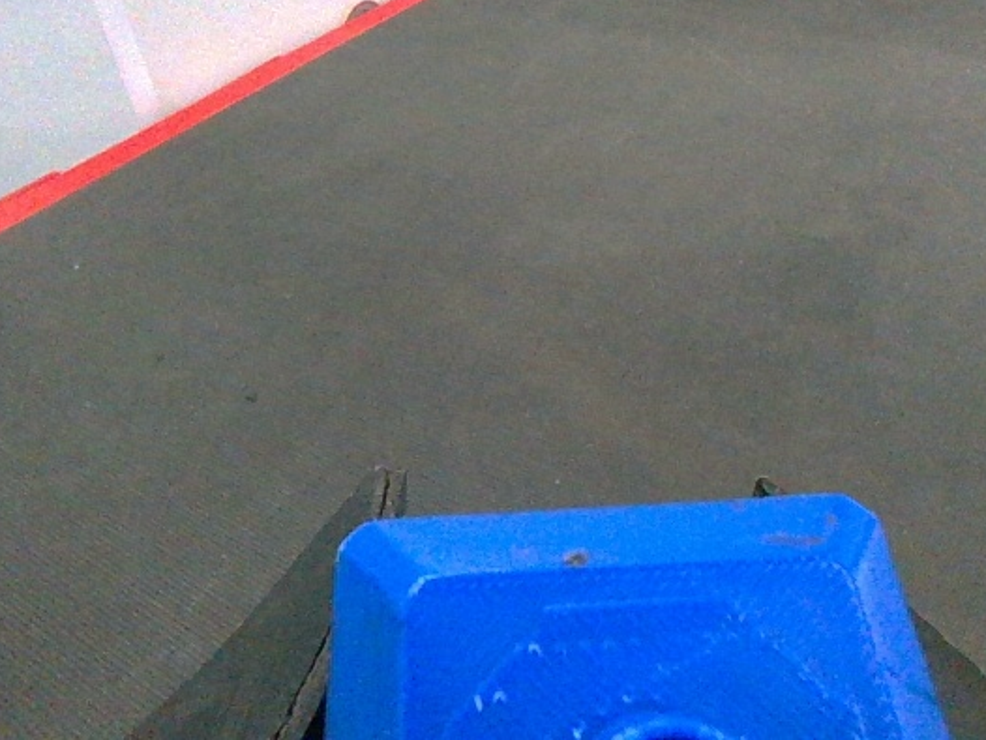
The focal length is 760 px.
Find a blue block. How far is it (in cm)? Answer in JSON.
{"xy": [746, 619], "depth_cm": 5.9}
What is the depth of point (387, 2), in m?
0.916
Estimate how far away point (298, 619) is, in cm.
7.1
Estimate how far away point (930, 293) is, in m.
0.452
